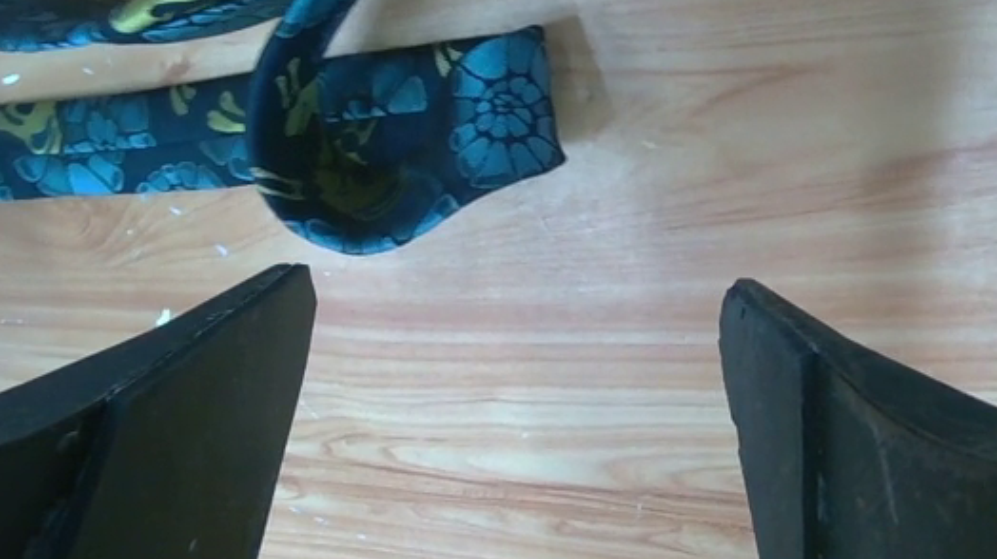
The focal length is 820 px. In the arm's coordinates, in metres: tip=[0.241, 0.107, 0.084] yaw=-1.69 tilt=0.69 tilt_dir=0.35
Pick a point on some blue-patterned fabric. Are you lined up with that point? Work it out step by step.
Blue-patterned fabric: pixel (375, 135)
Going straight down, the gripper lands at: (619, 188)
Offset right in the image: about -0.063 m
Offset up in the image: about 0.014 m
Image right, in the arm's axes = (cos(yaw), sin(yaw)) = (cos(-1.69), sin(-1.69)) = (-0.119, -0.993)
Image up, in the arm's axes = (-sin(yaw), cos(yaw)) = (0.993, -0.119)
Move = offset right * image right + offset up * image up = -0.063 * (-0.119, -0.993) + 0.014 * (0.993, -0.119) = (0.021, 0.061) m
Target = tip + move = (0.241, 0.107) + (0.021, 0.061) = (0.262, 0.168) m
Distance to move = sqrt(0.021^2 + 0.061^2) = 0.065 m
Lined up (within 0.02 m)? 0.065 >= 0.02, so no
